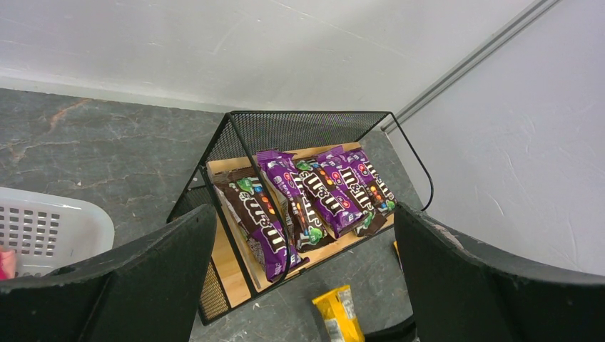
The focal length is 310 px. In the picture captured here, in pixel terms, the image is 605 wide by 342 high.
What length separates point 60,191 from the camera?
1.296 ft

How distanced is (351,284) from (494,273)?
556mm

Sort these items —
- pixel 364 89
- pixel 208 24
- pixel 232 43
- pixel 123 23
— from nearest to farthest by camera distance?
pixel 123 23, pixel 208 24, pixel 232 43, pixel 364 89

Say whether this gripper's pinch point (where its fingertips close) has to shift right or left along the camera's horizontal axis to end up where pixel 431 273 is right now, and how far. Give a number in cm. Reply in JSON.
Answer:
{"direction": "right", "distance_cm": 4.5}

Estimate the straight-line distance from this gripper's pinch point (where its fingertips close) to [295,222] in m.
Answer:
0.20

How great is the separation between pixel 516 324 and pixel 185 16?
1.719 ft

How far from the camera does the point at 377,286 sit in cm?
62.6

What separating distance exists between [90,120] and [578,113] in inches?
36.58

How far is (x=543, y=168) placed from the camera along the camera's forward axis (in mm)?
700

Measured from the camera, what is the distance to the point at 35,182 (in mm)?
384

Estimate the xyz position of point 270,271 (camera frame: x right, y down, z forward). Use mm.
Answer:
(-35, 96, 295)

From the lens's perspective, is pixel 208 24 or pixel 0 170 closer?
pixel 0 170

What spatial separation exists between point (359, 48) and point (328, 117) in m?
0.32

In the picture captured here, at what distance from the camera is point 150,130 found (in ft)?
1.68

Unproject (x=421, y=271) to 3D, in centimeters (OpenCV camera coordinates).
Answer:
(4.2, 3.7, 11.4)

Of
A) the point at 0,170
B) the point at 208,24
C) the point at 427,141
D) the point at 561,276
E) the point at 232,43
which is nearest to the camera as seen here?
the point at 561,276

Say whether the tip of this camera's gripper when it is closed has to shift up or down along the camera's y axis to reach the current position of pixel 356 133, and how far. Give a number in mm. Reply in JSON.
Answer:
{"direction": "up", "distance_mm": 81}

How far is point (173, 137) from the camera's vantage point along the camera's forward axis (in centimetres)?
53.0

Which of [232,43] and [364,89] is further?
[364,89]

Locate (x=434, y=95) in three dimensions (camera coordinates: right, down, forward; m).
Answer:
(0.368, -0.220, 0.885)

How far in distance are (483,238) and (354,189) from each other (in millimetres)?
555

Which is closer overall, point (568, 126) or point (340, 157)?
point (340, 157)

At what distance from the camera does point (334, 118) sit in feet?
1.34

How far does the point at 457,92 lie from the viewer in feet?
2.77

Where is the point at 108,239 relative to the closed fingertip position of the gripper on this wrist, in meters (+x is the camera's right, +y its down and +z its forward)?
(-0.197, 0.049, 0.157)

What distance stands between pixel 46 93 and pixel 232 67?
0.939 ft

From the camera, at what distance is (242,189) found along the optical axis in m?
0.33
